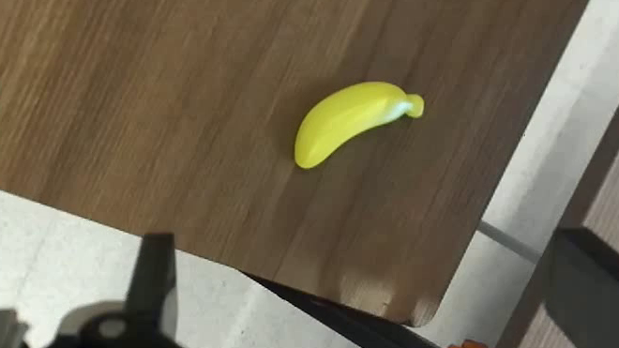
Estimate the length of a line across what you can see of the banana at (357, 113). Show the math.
True size: about 8.7 cm
Opposite edges: (293, 144), (404, 91)
Apparent size = sqrt((404 - 293)^2 + (144 - 91)^2) = 123 px
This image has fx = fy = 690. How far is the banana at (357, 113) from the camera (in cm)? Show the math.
Distance = focal length * true size / apparent size = 690 * 8.7 / 123 = 48.8 cm
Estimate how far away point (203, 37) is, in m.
0.433
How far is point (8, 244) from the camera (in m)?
1.175
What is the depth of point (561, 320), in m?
0.157
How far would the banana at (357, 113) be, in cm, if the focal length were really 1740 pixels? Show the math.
Distance = focal length * true size / apparent size = 1740 * 8.7 / 123 = 123.1 cm
